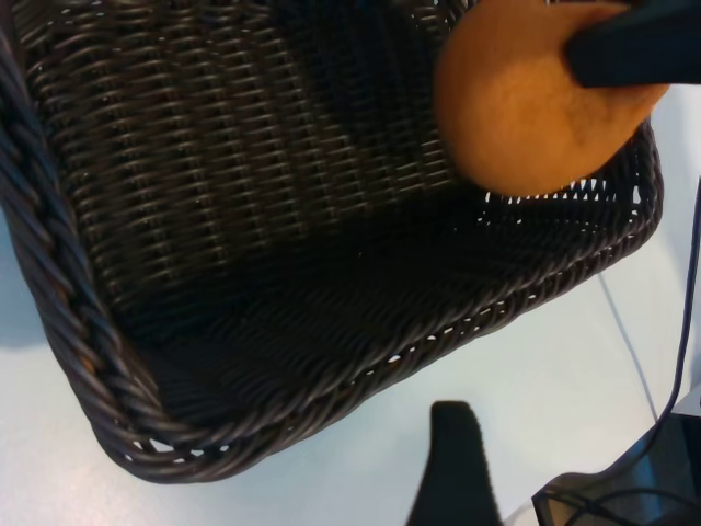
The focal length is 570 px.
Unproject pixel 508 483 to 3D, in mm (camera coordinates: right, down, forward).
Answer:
(98, 151, 367)

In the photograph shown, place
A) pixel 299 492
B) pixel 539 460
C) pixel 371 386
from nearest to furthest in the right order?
pixel 371 386 → pixel 299 492 → pixel 539 460

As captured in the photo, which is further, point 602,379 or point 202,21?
point 602,379

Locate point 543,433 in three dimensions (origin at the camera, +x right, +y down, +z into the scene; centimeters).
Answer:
(12.7, 12.5, 38.7)

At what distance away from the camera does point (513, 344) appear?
363 millimetres

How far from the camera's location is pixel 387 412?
0.999ft

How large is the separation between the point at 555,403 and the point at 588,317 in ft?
0.221

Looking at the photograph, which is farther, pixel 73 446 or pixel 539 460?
pixel 539 460

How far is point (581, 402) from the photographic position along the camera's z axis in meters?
0.412

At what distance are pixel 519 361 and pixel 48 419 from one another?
269 mm

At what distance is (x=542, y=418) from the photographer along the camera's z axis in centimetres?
38.6

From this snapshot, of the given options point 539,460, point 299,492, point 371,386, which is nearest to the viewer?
point 371,386

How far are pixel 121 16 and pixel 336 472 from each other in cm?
22.7

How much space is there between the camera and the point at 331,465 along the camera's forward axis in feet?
0.942

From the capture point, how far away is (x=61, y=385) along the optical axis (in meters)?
0.218

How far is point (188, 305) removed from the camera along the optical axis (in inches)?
8.68

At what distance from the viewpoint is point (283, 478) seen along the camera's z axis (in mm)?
271

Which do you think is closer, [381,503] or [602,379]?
[381,503]

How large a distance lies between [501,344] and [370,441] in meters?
0.109

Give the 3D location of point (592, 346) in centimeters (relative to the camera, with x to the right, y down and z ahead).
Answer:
(17.1, 7.1, 41.7)

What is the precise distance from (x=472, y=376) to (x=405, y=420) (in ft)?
0.183

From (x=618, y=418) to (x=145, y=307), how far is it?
38.0 centimetres

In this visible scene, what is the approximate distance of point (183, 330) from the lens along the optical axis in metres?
0.218
